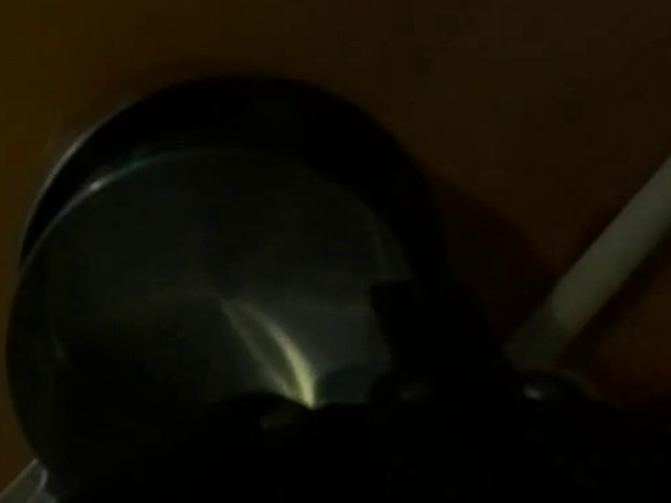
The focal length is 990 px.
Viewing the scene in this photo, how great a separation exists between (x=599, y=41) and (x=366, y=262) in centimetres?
11.1

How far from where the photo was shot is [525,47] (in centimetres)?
24.1

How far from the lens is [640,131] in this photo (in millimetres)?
257

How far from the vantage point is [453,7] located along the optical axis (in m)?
0.23

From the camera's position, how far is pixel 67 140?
0.21m

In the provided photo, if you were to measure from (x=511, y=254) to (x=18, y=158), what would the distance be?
0.402ft

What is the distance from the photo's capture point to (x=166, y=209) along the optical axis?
16.5 centimetres

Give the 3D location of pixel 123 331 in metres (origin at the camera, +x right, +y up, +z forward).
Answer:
(-0.037, -0.014, 0.167)

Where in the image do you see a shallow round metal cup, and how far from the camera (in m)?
(201,273), 0.169 m

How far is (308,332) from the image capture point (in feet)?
0.57

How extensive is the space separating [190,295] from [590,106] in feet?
0.42

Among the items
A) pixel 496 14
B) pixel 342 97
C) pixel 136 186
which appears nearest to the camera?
pixel 136 186

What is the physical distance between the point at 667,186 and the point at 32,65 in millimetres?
159

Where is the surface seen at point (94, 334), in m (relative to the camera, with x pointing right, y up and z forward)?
(-0.041, -0.014, 0.166)

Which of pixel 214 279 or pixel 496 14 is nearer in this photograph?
pixel 214 279

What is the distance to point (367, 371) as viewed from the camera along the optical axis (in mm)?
174

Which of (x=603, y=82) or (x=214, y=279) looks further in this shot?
(x=603, y=82)

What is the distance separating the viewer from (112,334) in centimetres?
16.7
